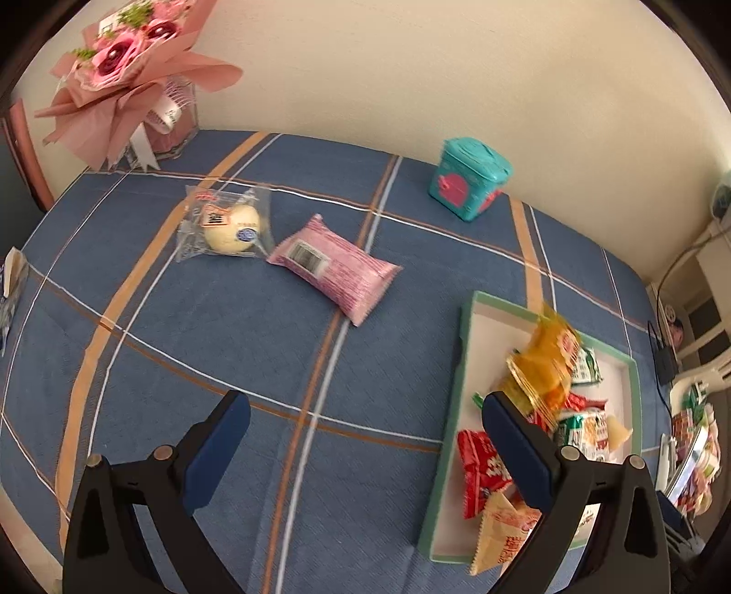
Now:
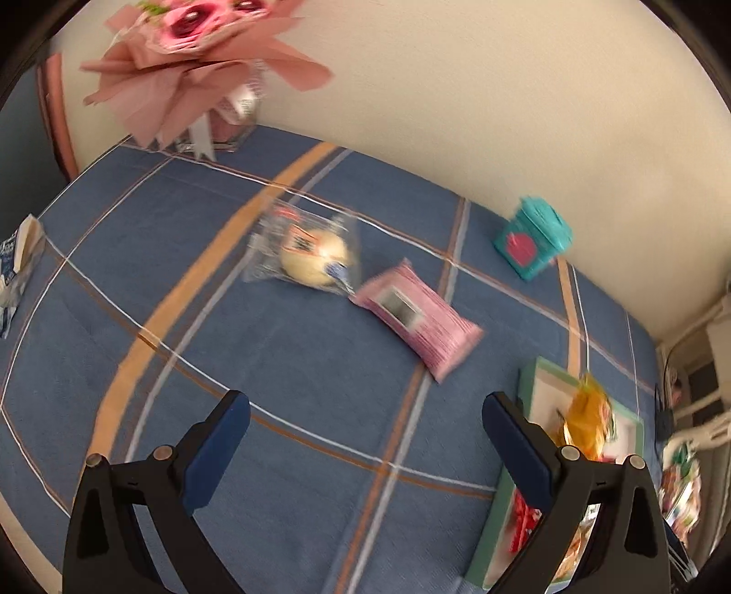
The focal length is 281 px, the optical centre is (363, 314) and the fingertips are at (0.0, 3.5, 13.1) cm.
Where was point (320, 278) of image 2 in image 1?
[235, 245]
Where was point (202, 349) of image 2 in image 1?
[145, 324]
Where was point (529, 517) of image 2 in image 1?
[483, 473]
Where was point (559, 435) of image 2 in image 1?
[511, 374]
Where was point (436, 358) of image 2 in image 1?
[347, 301]
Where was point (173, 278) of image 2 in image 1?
[125, 272]
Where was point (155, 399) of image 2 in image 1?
[111, 372]
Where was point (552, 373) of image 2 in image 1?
[499, 308]
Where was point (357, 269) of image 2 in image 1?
[269, 231]
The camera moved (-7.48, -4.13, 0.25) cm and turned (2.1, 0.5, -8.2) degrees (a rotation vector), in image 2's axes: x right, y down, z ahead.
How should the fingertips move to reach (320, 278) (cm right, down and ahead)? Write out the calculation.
In image 1: (235, 245)
Lens distortion: too large to triangulate
Estimated depth ≈ 23.4 cm
Right of the camera = (x - centre x) · depth / focal length = (320 - 363) · 23.4 / 281 = -3.6 cm
Down from the camera = (y - centre y) · depth / focal length = (278 - 314) · 23.4 / 281 = -3.0 cm
From the fingertips = (right, down, depth) - fingertips = (-3.6, -3.0, 23.4) - (0.0, 3.5, 13.1) = (-3.6, -6.5, 10.3) cm
Between the fingers? no
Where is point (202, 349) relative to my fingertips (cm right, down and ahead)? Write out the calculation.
In image 1: (145, 324)
Lens distortion: too large to triangulate
Estimated depth ≈ 20.1 cm
Right of the camera ≈ -13.2 cm
Down from the camera ≈ 2.9 cm
From the fingertips = (right, down, depth) - fingertips = (-13.2, 2.9, 20.1) - (0.0, 3.5, 13.1) = (-13.2, -0.6, 7.0) cm
Between the fingers? no
